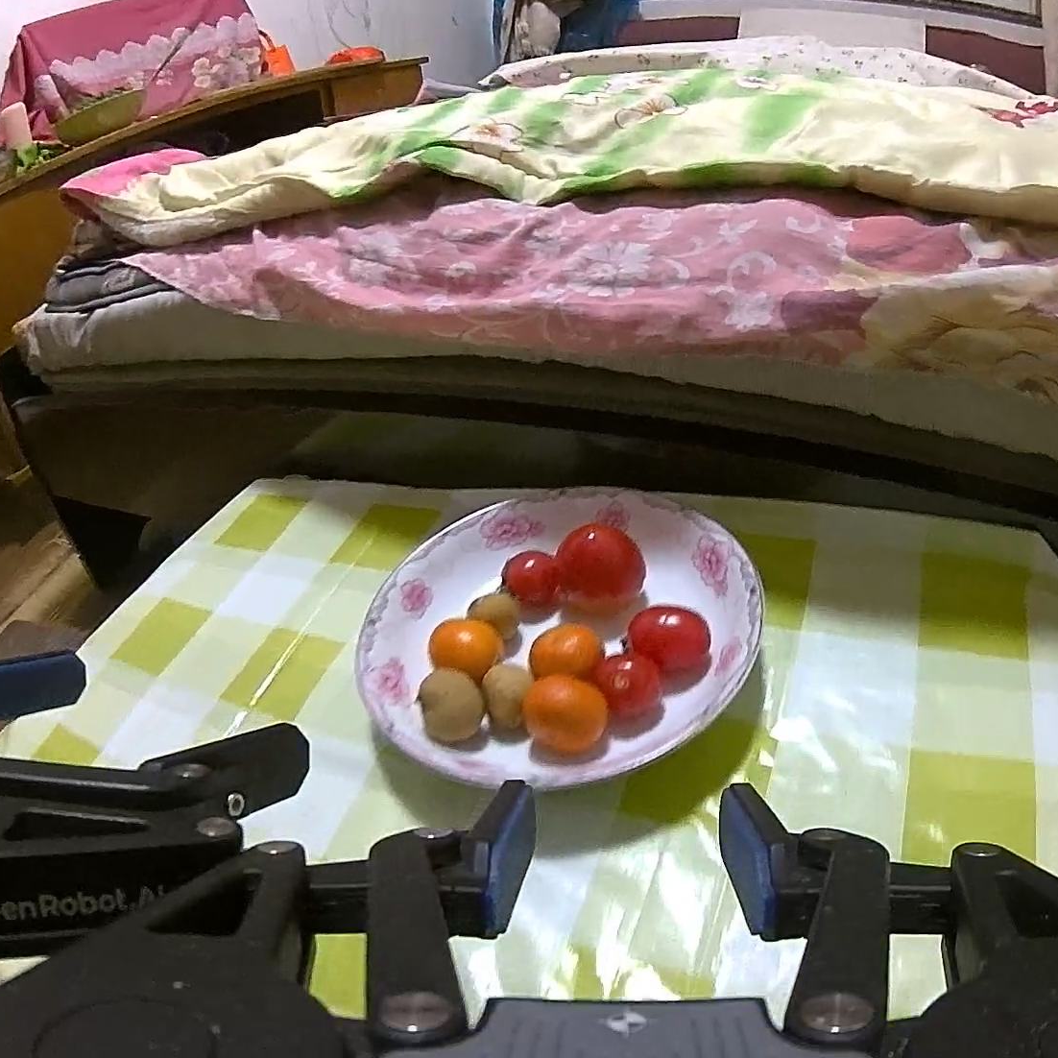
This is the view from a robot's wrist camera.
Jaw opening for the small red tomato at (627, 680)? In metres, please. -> 0.025
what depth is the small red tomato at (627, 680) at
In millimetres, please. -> 284
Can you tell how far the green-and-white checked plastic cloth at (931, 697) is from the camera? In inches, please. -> 11.6
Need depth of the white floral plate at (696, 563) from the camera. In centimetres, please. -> 34.3
